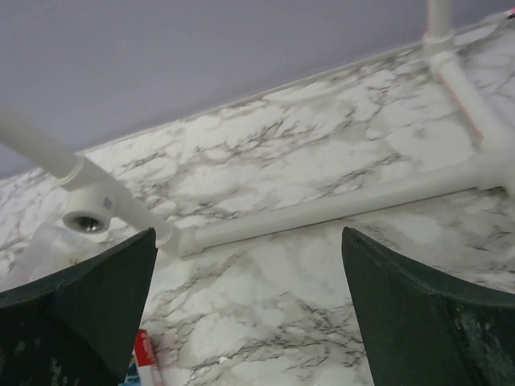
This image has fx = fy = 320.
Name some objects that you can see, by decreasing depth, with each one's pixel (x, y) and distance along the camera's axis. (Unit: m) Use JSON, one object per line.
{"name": "clear plastic container", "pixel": [52, 248], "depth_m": 0.393}
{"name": "red and white box", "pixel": [144, 371], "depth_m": 0.303}
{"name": "white PVC pipe frame", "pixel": [95, 194], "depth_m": 0.276}

